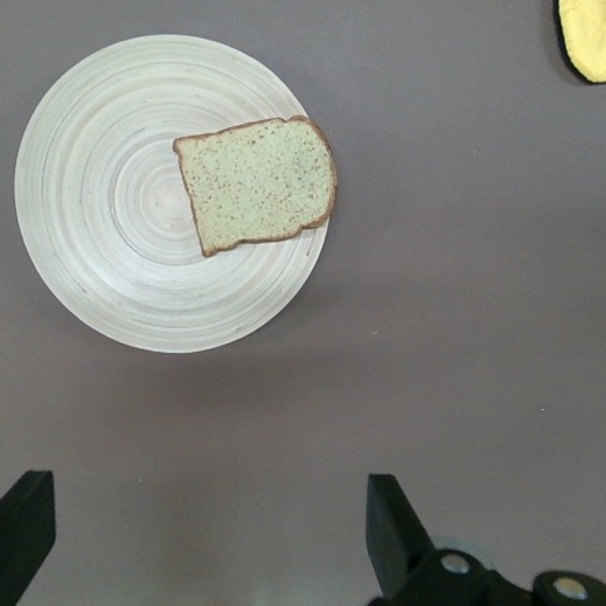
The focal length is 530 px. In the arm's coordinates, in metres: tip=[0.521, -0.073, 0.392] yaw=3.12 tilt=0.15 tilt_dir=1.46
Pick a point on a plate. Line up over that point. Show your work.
Plate: pixel (112, 211)
Where the gripper would land: (240, 258)
Gap right in the image ≈ -0.127 m
Gap up in the image ≈ 0.049 m
Image right, in the arm's axes = (cos(yaw), sin(yaw)) = (cos(3.12), sin(3.12)) = (-1.000, 0.022)
Image up, in the arm's axes = (-sin(yaw), cos(yaw)) = (-0.022, -1.000)
Move = gap right * image right + gap up * image up = -0.127 * (-1.000, 0.022) + 0.049 * (-0.022, -1.000) = (0.126, -0.052) m
Goal = tip + move = (0.521, -0.073) + (0.126, -0.052) = (0.647, -0.125) m
Distance to move = sqrt(0.126^2 + (-0.052)^2) = 0.136 m
Already lined up (within 0.02 m)? 0.136 >= 0.02, so no
